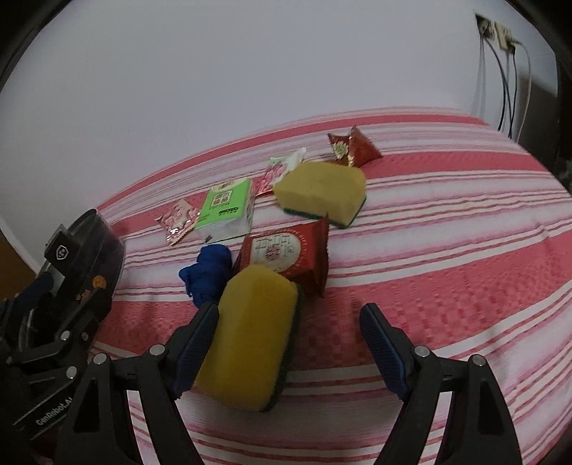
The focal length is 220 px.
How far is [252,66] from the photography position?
11.07 inches

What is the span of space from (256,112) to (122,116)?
0.29m

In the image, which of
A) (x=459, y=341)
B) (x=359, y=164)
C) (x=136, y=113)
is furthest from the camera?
(x=136, y=113)

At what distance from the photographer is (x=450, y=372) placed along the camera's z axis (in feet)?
0.20

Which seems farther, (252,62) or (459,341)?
(252,62)

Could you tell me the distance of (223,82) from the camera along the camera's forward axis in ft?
0.98

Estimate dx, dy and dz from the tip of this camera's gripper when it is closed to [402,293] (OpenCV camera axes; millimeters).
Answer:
(75, -8, 4)

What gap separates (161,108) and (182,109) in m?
0.05

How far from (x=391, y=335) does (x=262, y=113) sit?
409 mm

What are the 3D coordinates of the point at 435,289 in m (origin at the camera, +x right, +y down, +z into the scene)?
(0.101, 0.026, 0.127)

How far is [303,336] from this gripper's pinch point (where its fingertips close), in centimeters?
2.1

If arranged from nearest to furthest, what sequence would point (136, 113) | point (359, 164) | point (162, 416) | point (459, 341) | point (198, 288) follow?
1. point (162, 416)
2. point (459, 341)
3. point (198, 288)
4. point (359, 164)
5. point (136, 113)

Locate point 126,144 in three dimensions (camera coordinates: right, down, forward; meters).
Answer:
(-0.350, -0.231, 0.346)

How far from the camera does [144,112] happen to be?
1.007 ft

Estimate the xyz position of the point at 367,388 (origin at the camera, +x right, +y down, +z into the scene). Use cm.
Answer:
(4.5, 7.9, 10.4)

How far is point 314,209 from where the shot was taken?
0.18 metres

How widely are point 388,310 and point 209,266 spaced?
0.13 metres

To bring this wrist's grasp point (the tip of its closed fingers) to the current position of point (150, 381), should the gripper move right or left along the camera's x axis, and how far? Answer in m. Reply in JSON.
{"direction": "left", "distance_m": 0.049}

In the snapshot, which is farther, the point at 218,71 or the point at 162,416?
the point at 218,71

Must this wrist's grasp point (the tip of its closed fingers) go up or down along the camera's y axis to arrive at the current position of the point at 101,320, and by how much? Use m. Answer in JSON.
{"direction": "down", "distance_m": 0.048}

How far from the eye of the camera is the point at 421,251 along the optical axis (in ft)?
0.48

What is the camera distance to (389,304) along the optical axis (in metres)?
0.13

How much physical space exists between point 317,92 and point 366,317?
394 mm

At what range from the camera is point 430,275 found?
13.4cm

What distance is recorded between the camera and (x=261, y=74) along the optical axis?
0.30 m

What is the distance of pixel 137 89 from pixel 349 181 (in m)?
0.43

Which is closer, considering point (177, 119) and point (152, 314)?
point (152, 314)
